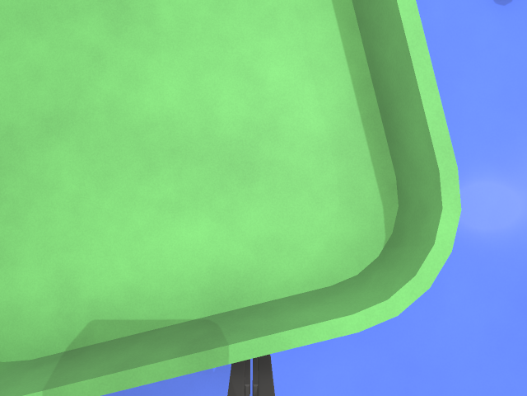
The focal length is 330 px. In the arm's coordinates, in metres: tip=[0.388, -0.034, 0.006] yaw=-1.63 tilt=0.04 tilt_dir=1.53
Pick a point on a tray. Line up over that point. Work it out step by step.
Tray: at (211, 183)
Going straight down, the gripper lands at: (253, 349)
Gap right in the image ≈ -0.023 m
Gap up in the image ≈ 0.089 m
Image right, in the arm's axes = (cos(yaw), sin(yaw)) = (cos(-1.63), sin(-1.63)) = (-0.059, -0.998)
Image up, in the arm's axes = (-sin(yaw), cos(yaw)) = (0.998, -0.059)
Move = gap right · image right + gap up · image up = -0.023 · (-0.059, -0.998) + 0.089 · (0.998, -0.059) = (0.090, 0.018) m
Goal = tip + move = (0.388, -0.034) + (0.090, 0.018) = (0.478, -0.016) m
Length of the move = √(0.090² + 0.018²) = 0.092 m
Lined up already (within 0.02 m)? 0.092 ≥ 0.02, so no
